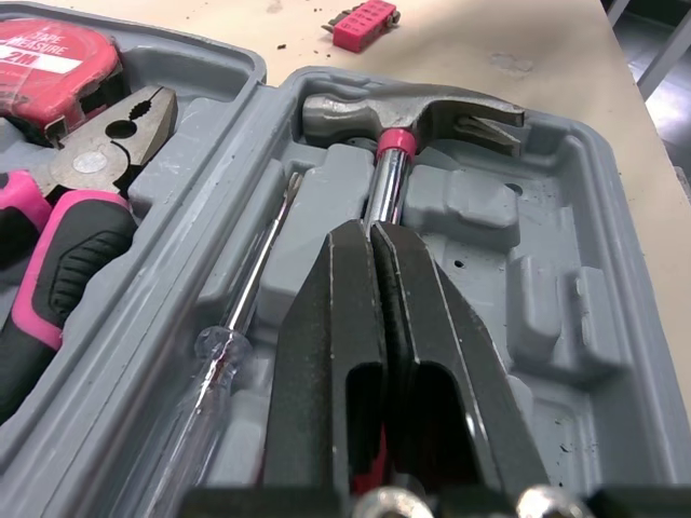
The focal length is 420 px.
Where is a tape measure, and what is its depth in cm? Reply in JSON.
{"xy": [61, 69], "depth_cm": 14.6}
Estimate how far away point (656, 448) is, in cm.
8.7
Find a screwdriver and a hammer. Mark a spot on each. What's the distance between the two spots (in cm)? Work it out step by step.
Screwdriver: pixel (224, 348), depth ≈ 10.0 cm
Hammer: pixel (404, 118), depth ≈ 14.5 cm
Offset across the image ≈ 8.5 cm
Depth offset = 14.5 − 10.0 = 4.5 cm
Total distance = √(offset across the image² + depth offset²) = √(8.5² + 4.5²) = 9.6 cm
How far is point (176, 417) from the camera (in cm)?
9.0
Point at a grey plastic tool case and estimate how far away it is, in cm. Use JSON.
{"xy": [531, 234], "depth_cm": 13.3}
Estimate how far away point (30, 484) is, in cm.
7.2
